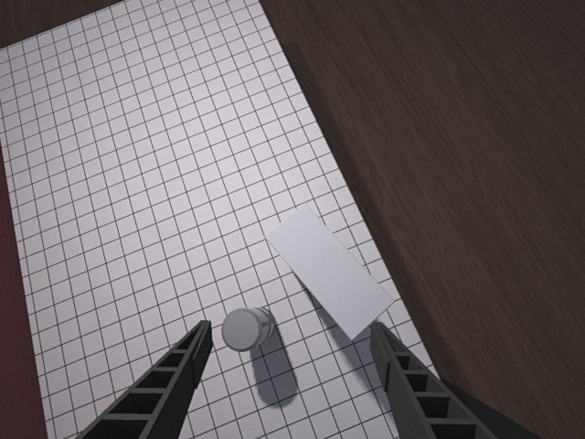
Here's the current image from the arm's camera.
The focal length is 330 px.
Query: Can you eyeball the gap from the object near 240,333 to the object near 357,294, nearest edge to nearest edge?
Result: about 2.8 inches
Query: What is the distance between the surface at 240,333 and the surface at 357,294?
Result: about 7.2 inches
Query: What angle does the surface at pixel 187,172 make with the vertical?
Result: about 90°
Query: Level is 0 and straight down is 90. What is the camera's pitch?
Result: about 75°
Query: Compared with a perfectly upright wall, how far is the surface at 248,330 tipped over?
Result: about 90°
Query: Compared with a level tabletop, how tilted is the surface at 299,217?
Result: about 0°
